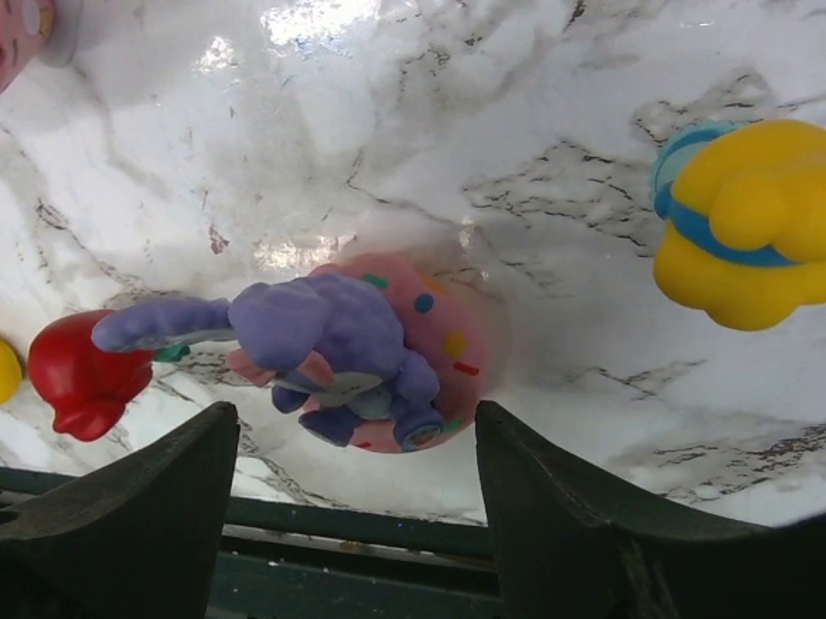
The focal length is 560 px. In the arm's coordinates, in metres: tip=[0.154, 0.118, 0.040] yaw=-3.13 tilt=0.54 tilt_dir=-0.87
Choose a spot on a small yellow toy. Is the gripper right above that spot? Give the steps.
Small yellow toy: at (739, 190)
Going straight down, the gripper lands at: (354, 415)
Error right in the picture ≈ 0.071 m
Error up in the picture ≈ 0.067 m
Picture right, in the arm's axes = (cos(yaw), sin(yaw)) = (cos(-3.13), sin(-3.13)) = (-1.000, -0.012)
Picture up, in the arm's axes = (-sin(yaw), cos(yaw)) = (0.012, -1.000)
Move = error right × picture right + error up × picture up = 0.071 × (-1.000, -0.012) + 0.067 × (0.012, -1.000) = (-0.070, -0.068) m
Target = tip + move = (0.154, 0.118) + (-0.070, -0.068) = (0.084, 0.050) m
Distance to move = √((-0.070)² + (-0.068)²) = 0.098 m
Lined up (within 0.02 m)? 0.098 ≥ 0.02, so no
